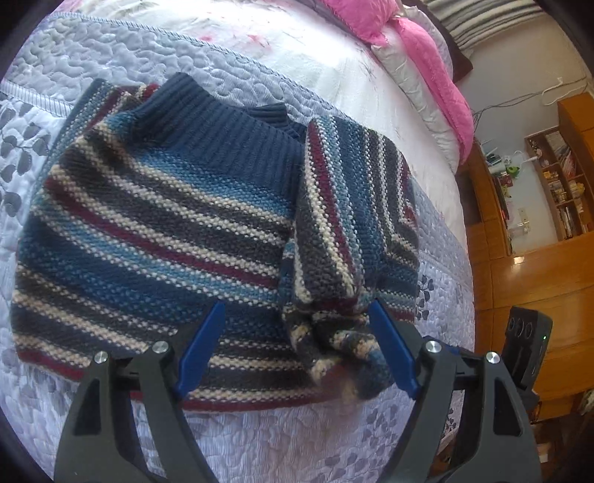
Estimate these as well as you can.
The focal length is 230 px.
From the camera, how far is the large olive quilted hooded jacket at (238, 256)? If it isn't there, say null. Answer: null
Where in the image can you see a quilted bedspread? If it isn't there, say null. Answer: (260, 438)
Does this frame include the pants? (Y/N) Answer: N
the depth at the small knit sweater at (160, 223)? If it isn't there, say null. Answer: 0.138 meters
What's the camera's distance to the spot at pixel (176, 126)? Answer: 0.149 meters
